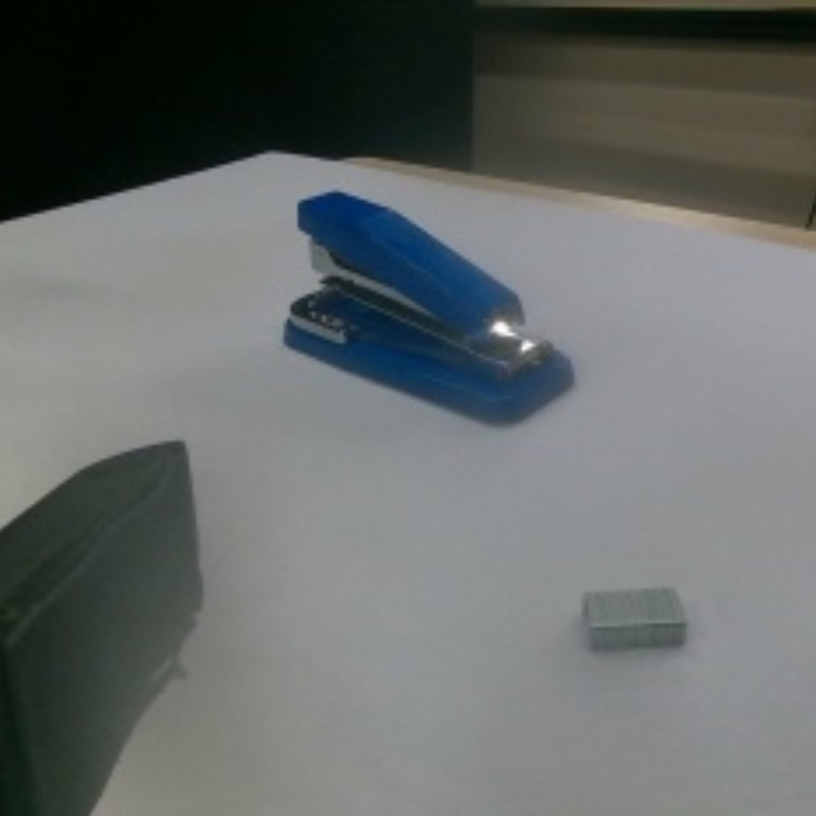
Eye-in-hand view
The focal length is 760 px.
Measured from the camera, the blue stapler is thirty-one centimetres away.
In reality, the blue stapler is six centimetres wide.
